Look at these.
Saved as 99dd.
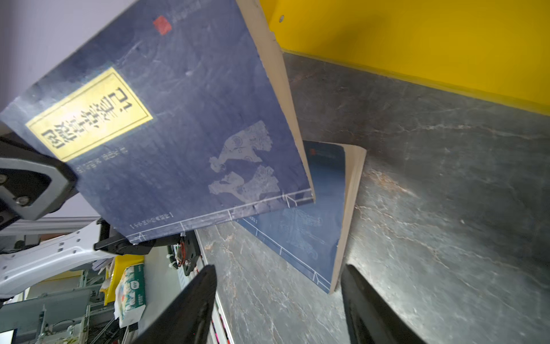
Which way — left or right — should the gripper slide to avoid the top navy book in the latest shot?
right
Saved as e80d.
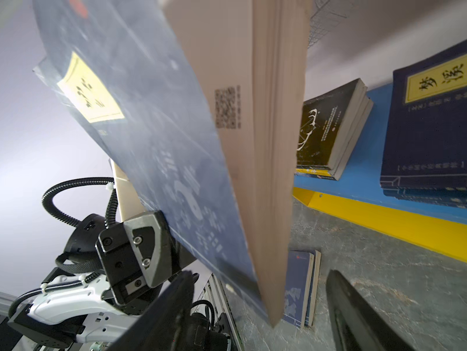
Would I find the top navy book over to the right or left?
right
